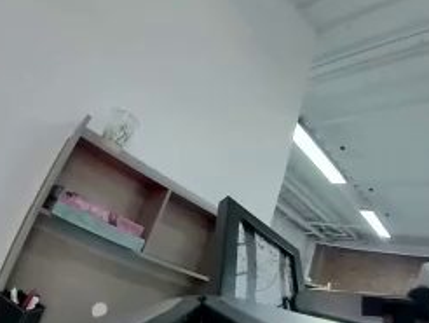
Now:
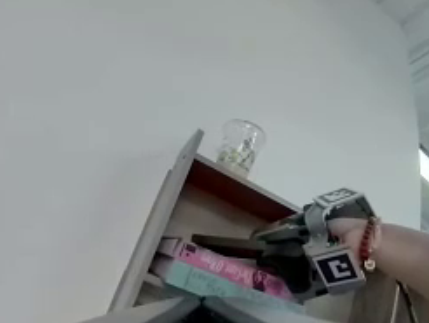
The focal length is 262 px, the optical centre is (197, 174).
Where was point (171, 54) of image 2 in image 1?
[83, 45]
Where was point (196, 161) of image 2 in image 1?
[81, 138]
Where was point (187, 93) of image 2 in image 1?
[90, 79]
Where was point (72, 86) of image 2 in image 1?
[1, 66]
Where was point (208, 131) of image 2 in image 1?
[97, 115]
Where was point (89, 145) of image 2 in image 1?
[10, 115]
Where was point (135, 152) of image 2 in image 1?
[43, 123]
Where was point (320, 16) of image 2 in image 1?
[230, 17]
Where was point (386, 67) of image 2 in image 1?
[282, 69]
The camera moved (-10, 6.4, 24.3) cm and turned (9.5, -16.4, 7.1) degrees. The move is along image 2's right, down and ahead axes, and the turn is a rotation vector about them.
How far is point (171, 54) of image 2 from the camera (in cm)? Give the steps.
Same point in image 1: (83, 45)
Lens distortion: too large to triangulate
Estimated depth ≈ 64.1 cm
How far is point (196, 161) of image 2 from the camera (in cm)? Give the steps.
Same point in image 1: (81, 138)
Lens distortion: too large to triangulate
Estimated depth ≈ 46.2 cm
